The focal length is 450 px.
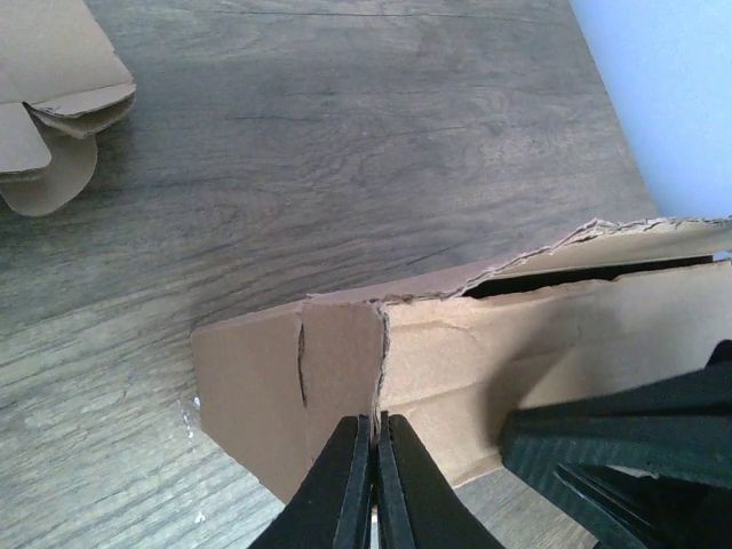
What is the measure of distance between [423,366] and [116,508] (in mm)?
210

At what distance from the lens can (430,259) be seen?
386 mm

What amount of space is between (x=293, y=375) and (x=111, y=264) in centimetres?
18.4

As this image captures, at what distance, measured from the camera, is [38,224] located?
0.251m

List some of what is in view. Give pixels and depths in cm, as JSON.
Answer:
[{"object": "box", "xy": [480, 355], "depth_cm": 14.8}]

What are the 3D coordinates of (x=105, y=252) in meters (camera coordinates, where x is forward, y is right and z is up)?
(0.265, -0.158, 0.016)

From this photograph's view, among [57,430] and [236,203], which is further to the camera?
[236,203]

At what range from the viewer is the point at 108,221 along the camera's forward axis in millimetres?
270

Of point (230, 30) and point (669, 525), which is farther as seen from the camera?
point (230, 30)

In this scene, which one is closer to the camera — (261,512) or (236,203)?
(261,512)

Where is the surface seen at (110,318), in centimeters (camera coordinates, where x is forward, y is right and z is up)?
(25.8, -15.1, -2.3)

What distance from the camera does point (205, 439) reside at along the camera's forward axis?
0.269 metres

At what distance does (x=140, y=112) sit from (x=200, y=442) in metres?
0.216

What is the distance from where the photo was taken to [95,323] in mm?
254

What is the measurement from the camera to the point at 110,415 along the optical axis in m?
0.248

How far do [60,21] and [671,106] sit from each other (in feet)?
2.237

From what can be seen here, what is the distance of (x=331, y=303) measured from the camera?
117 millimetres

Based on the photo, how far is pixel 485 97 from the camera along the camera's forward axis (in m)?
0.472
